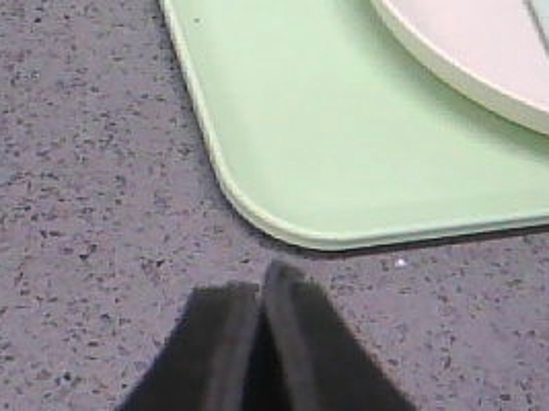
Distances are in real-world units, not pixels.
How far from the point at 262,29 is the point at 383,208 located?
0.093m

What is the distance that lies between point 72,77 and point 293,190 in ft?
0.289

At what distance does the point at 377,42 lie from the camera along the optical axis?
1.284 ft

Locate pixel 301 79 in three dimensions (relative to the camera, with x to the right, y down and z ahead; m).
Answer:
(0.010, -0.047, 0.370)

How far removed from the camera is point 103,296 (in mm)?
297

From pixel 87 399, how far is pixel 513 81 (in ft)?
0.671

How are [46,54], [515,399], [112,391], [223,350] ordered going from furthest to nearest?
[46,54] > [515,399] > [112,391] > [223,350]

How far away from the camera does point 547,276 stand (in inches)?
13.18

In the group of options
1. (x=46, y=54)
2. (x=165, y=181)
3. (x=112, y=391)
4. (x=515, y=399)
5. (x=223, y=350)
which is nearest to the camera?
(x=223, y=350)

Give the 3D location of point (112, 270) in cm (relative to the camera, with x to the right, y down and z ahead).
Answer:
(-4.9, 1.9, 30.3)

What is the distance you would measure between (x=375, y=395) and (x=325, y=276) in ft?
0.737

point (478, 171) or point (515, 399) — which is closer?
point (515, 399)

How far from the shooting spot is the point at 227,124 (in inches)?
13.72

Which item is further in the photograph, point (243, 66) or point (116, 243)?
point (243, 66)

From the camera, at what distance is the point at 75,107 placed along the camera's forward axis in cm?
34.2

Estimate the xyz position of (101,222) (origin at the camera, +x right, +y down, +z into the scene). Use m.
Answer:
(-0.054, 0.005, 0.313)

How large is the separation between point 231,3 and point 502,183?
0.126 m

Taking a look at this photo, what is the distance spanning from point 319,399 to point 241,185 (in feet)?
0.795

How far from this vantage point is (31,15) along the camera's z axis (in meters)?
0.367

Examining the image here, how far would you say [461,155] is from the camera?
0.360 metres

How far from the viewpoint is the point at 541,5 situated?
40.8 cm

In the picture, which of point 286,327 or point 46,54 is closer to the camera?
point 286,327

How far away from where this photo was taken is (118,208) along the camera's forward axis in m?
0.318
